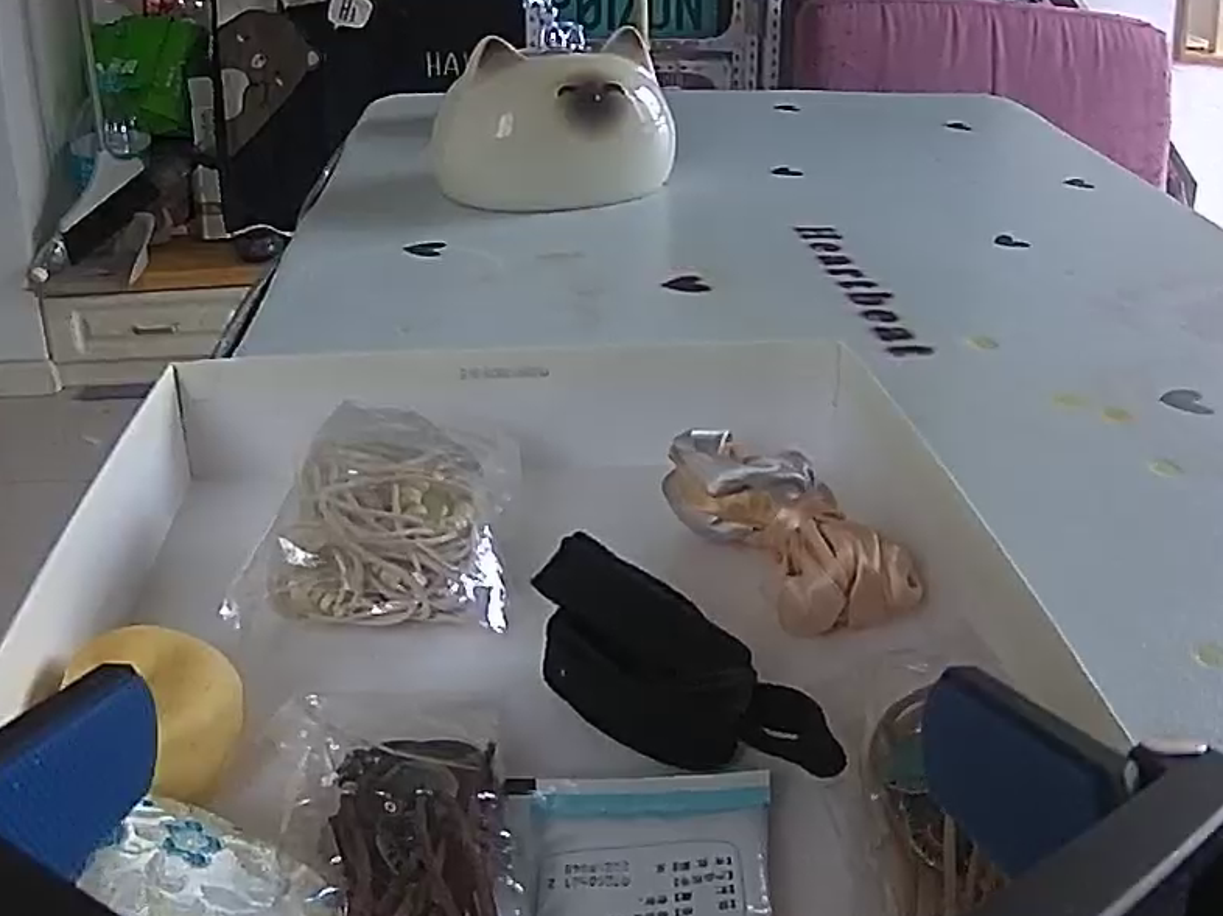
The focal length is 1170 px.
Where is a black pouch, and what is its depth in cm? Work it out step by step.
Location: (651, 653)
Edge pixels: (627, 749), (723, 630)
Size in the image = √((723 - 627)² + (749 - 630)²) = 153 px
Physical size ≈ 4.2 cm
Depth = focal length · physical size / size in the image = 1170 · 4.2 / 153 = 32.1 cm
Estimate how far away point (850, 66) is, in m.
1.91
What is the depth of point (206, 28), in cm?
231.1
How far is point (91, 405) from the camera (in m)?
2.24
